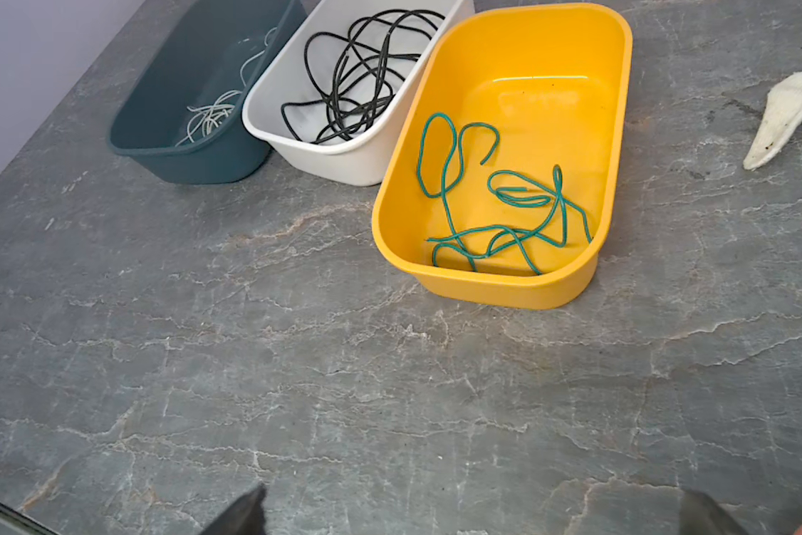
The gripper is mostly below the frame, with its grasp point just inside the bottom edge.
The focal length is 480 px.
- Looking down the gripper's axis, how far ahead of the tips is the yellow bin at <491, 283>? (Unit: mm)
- Estimated 187 mm.
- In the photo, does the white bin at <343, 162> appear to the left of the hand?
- yes
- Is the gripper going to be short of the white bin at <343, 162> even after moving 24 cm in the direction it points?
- yes
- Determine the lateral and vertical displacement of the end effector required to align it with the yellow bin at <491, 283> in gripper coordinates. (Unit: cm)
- Go 1.5 cm right and 6.1 cm down.
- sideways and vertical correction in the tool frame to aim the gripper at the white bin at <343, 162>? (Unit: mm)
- Go 103 mm left and 35 mm down.
